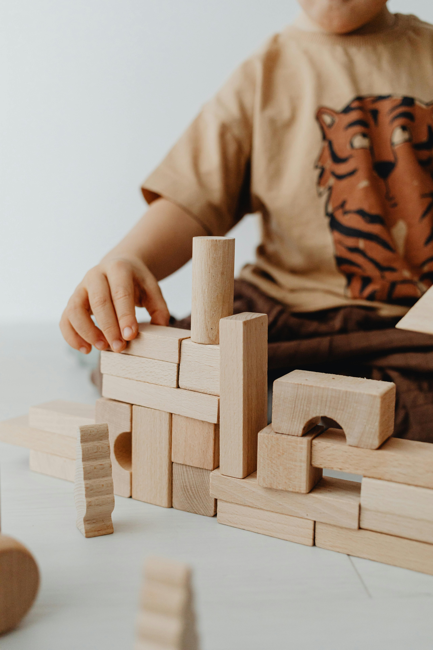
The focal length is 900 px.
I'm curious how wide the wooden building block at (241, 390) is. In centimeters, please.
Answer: Approx. 3.3 cm.
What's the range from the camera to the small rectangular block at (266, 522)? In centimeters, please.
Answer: Approx. 63.7 cm.
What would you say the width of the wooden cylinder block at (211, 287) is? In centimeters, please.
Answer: Approx. 2.9 cm.
